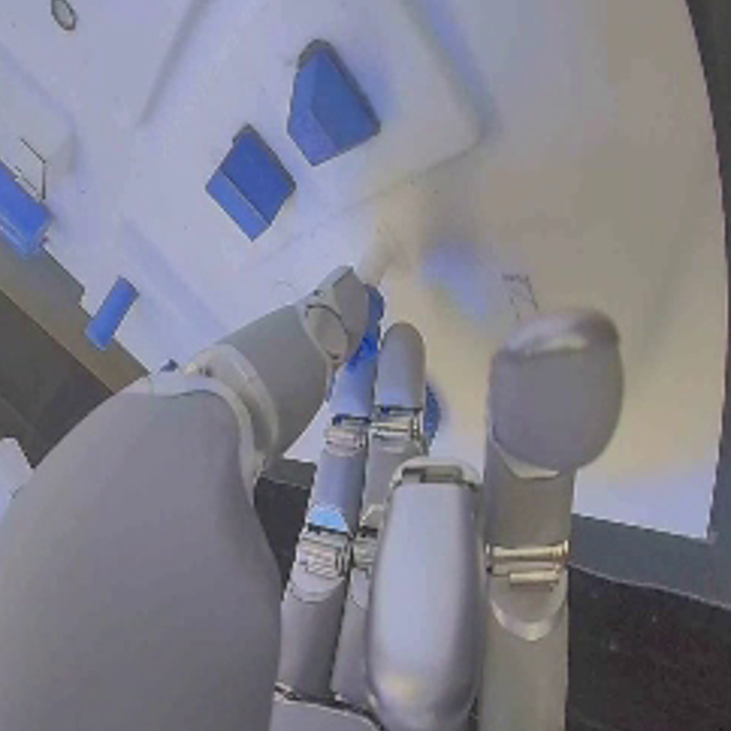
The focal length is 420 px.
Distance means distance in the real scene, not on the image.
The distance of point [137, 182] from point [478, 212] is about 152 mm.
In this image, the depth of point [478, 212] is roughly 119 mm.
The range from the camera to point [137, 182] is 170 mm.
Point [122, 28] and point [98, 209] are 130 mm apart.
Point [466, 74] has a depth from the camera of 92 mm.
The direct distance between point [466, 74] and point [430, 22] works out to 13 mm.
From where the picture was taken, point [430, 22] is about 86 mm away.
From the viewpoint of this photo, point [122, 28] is 105 mm away.
